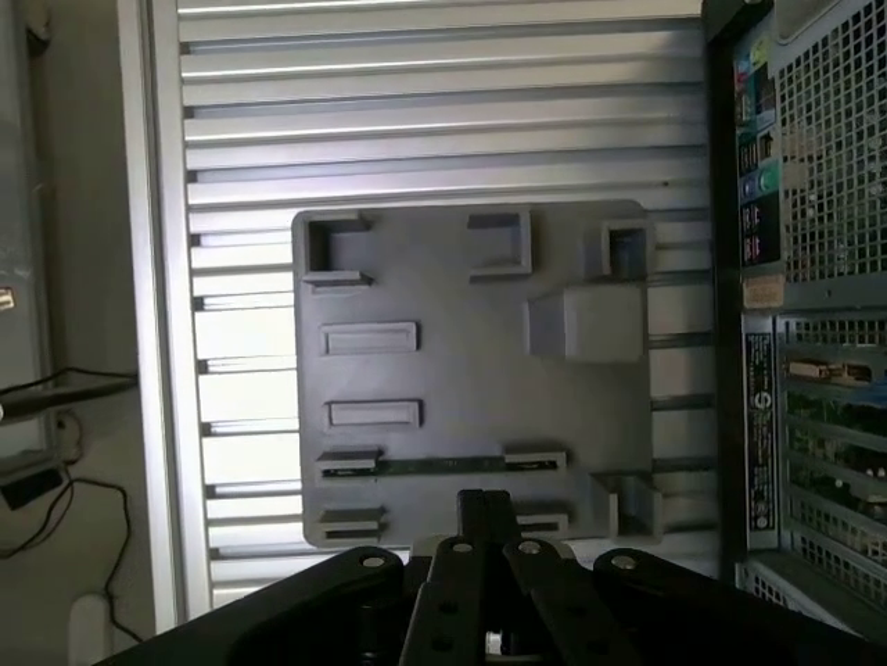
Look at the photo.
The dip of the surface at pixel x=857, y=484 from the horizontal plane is 86°.
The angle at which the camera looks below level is 90°.
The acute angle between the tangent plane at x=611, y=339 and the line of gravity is 87°.
